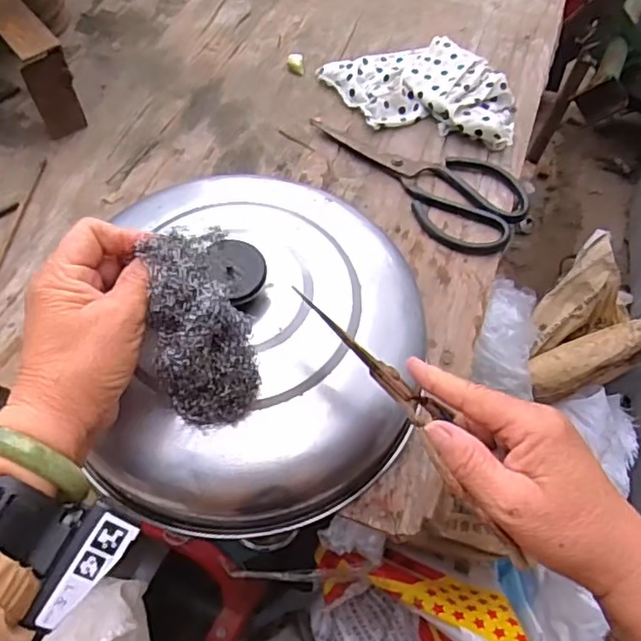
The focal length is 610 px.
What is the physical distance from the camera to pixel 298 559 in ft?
3.158

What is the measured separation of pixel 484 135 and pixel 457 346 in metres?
0.234

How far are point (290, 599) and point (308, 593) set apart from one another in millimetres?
36

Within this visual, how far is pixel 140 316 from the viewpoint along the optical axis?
0.337 m

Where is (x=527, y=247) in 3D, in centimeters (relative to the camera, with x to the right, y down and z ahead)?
(66.5, -23.4, 195.1)

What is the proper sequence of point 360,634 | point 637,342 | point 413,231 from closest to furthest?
1. point 413,231
2. point 637,342
3. point 360,634

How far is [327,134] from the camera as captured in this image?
0.620 meters

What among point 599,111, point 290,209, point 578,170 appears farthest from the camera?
point 578,170

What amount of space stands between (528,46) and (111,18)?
48.7cm

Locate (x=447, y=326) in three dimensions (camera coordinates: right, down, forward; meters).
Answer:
(0.107, 0.005, 0.512)

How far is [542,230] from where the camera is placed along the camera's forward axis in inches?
77.51

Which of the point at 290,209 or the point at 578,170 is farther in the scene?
the point at 578,170

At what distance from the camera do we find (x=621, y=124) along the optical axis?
2.096 m

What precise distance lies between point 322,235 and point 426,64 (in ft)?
1.024

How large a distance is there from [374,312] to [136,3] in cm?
54.3

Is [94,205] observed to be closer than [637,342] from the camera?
Yes

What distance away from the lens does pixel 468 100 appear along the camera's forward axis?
0.612 meters

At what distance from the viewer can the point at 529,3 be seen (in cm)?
73.9

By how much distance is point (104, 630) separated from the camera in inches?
24.87

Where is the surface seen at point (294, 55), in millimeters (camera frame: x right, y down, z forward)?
(-28, -291, 666)

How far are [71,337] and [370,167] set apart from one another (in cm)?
36.8

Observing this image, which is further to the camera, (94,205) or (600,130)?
(600,130)

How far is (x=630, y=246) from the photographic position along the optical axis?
6.271 ft
